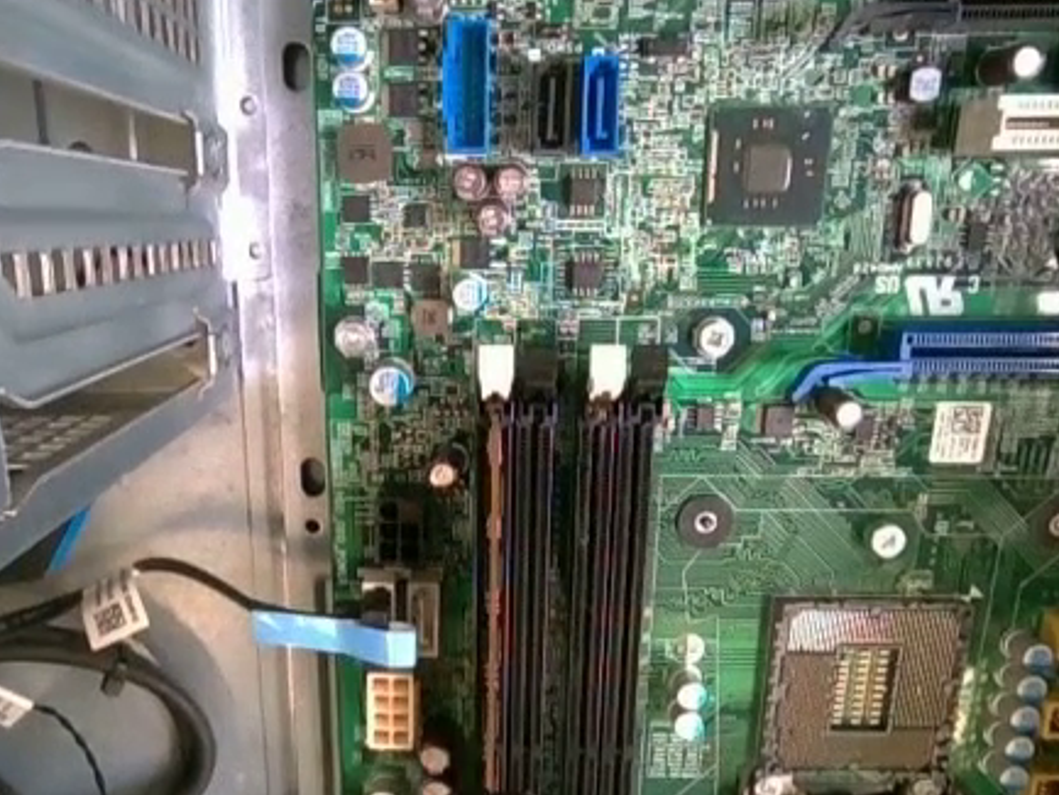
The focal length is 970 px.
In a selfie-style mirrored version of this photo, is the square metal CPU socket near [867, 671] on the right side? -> No
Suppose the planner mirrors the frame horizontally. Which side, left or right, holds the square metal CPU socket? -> Left
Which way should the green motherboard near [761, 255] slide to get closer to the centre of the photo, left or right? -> Left
